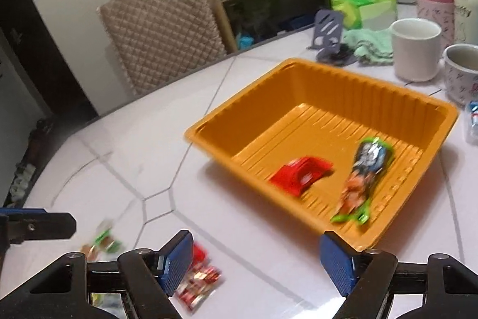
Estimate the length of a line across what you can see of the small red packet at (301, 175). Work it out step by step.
True span ≈ 3.8 cm
Endpoints: (291, 161), (310, 187)
Span in pixels = sqrt((310 - 291)^2 + (187 - 161)^2) = 32 px
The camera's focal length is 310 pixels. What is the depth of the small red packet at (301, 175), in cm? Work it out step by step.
Depth = focal length * true span / span in pixels = 310 * 3.8 / 32 = 36.8 cm
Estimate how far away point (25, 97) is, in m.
2.48
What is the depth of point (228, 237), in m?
0.35
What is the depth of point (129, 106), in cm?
67.5
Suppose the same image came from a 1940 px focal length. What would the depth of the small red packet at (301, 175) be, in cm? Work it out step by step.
Depth = focal length * true span / span in pixels = 1940 * 3.8 / 32 = 230.4 cm
